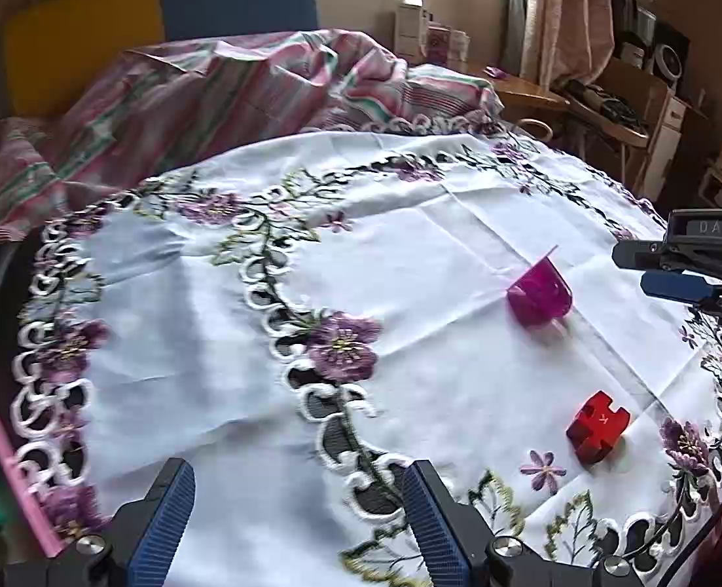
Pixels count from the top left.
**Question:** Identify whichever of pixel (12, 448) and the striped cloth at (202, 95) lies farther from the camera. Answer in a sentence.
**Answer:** Out of pixel (12, 448) and the striped cloth at (202, 95), the one further from the camera is the striped cloth at (202, 95).

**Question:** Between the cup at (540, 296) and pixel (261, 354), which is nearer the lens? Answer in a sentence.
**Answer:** When pixel (261, 354) and the cup at (540, 296) are compared by distance to the camera, the closer is pixel (261, 354).

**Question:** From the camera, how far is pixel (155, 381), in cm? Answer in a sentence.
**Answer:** The range from the camera to pixel (155, 381) is 21.5 cm.

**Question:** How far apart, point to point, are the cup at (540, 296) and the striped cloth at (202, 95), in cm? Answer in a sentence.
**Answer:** The distance of the cup at (540, 296) from the striped cloth at (202, 95) is about 54.4 cm.

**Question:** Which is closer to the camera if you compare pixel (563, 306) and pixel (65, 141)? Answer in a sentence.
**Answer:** Between pixel (563, 306) and pixel (65, 141), the one that comes first in depth is pixel (563, 306).

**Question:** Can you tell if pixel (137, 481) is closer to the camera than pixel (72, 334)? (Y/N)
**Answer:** Y

